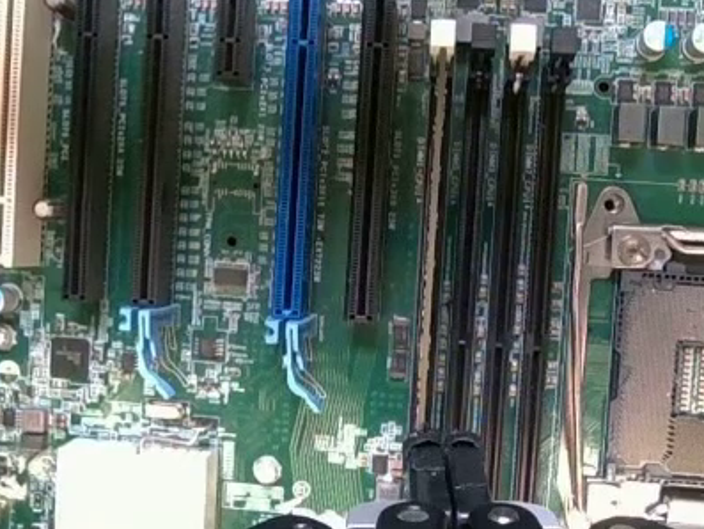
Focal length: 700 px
Estimate how far the point at (101, 63) lies from the point at (114, 139) in the physical scene. A rough figure will do. -> around 2cm
Compute the depth of the point at (438, 421) in camera coordinates. A rough figure will do. -> around 20cm
Give me the depth of the point at (293, 309). A rough figure will do. -> around 19cm
Roughly how far is the point at (293, 309) from the point at (357, 15) in the actual scene? A rough figure will do. -> around 9cm
does the point at (101, 63) sit further than 8.8cm away from the lens -> yes
